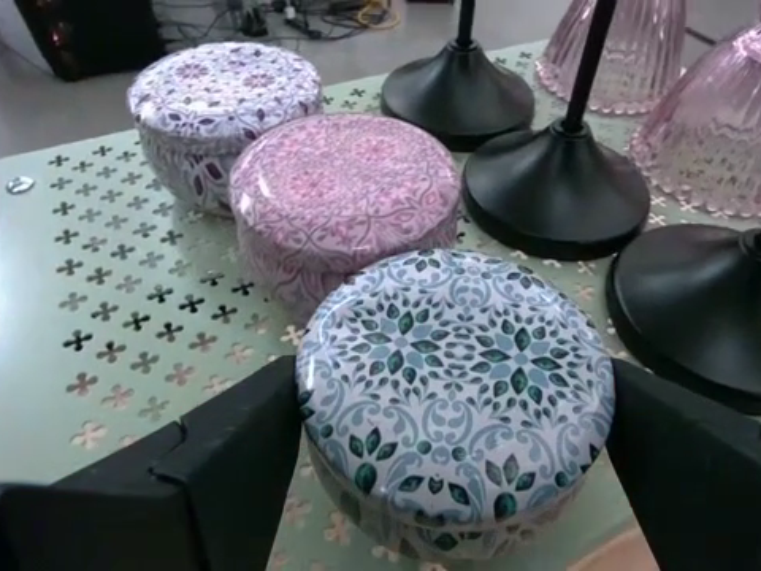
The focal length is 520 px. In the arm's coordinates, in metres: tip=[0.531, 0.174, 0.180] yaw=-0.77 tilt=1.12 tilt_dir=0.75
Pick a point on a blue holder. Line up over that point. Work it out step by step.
Blue holder: at (452, 398)
Spot straight below the gripper: (452, 379)
Offset right in the picture ≈ -0.003 m
Offset up in the picture ≈ -0.013 m
Picture right, in the arm's axes = (cos(yaw), sin(yaw)) = (cos(-0.77), sin(-0.77)) = (0.718, -0.696)
Picture up, in the arm's axes = (-sin(yaw), cos(yaw)) = (0.696, 0.718)
Move = offset right × picture right + offset up × picture up = -0.003 × (0.718, -0.696) + (-0.013) × (0.696, 0.718) = (-0.011, -0.007) m
Target = tip + move = (0.531, 0.174) + (-0.011, -0.007) = (0.520, 0.167) m
Length of the move = √((-0.011)² + (-0.007)²) = 0.013 m
Lined up before the move (within 0.02 m)? 0.013 < 0.02, so yes
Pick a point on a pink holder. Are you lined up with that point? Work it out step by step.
Pink holder: at (349, 191)
Spot straight below the gripper: (452, 379)
Offset right in the picture ≈ -0.025 m
Offset up in the picture ≈ 0.049 m
Picture right, in the arm's axes = (cos(yaw), sin(yaw)) = (cos(-0.77), sin(-0.77)) = (0.718, -0.696)
Picture up, in the arm's axes = (-sin(yaw), cos(yaw)) = (0.696, 0.718)
Move = offset right × picture right + offset up × picture up = -0.025 × (0.718, -0.696) + 0.049 × (0.696, 0.718) = (0.016, 0.053) m
Target = tip + move = (0.531, 0.174) + (0.016, 0.053) = (0.547, 0.227) m
Length of the move = √(0.016² + 0.053²) = 0.055 m
Lined up (within 0.02 m)? 0.055 ≥ 0.02, so no
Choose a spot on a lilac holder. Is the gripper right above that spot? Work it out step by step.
Lilac holder: at (224, 92)
Spot straight below the gripper: (452, 379)
Offset right in the picture ≈ -0.068 m
Offset up in the picture ≈ 0.092 m
Picture right, in the arm's axes = (cos(yaw), sin(yaw)) = (cos(-0.77), sin(-0.77)) = (0.718, -0.696)
Picture up, in the arm's axes = (-sin(yaw), cos(yaw)) = (0.696, 0.718)
Move = offset right × picture right + offset up × picture up = -0.068 × (0.718, -0.696) + 0.092 × (0.696, 0.718) = (0.015, 0.113) m
Target = tip + move = (0.531, 0.174) + (0.015, 0.113) = (0.546, 0.287) m
Length of the move = √(0.015² + 0.113²) = 0.114 m
Lined up (within 0.02 m)? 0.114 ≥ 0.02, so no
